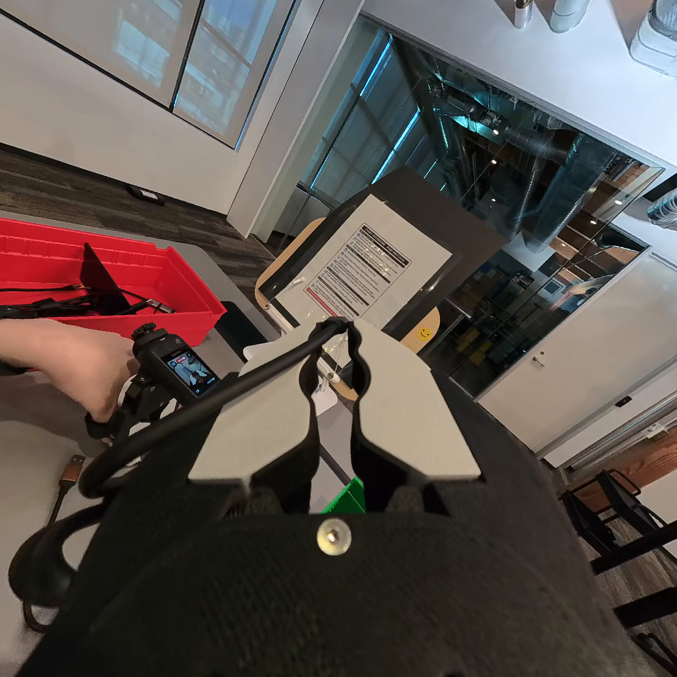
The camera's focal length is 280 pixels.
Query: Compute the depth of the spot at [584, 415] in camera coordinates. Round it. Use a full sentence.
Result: The picture puts the spot at [584, 415] at a depth of 3.3 m.
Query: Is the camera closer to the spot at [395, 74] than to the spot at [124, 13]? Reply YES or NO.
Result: NO
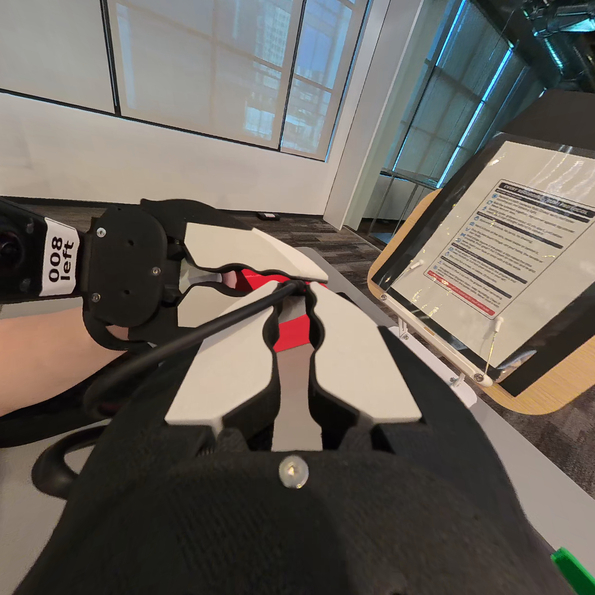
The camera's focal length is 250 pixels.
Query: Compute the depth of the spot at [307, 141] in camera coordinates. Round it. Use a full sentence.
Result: The picture puts the spot at [307, 141] at a depth of 3.0 m.
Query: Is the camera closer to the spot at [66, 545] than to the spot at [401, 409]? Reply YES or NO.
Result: YES
